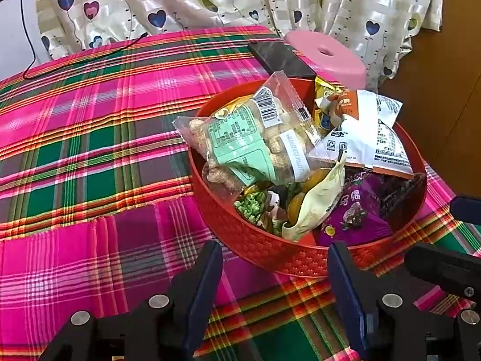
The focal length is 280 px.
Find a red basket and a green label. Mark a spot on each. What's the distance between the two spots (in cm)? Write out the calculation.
Red basket: at (275, 254), depth ≈ 17.6 cm
Green label: at (238, 143), depth ≈ 17.1 cm
Offset in the image plane ≈ 7.5 cm
Depth offset = 17.6 − 17.1 = 0.5 cm
Total distance = √(offset in the image plane² + depth offset²) = √(7.5² + 0.5²) = 7.5 cm
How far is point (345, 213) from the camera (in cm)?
19.0
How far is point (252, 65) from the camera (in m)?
0.444
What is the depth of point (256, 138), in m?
0.175
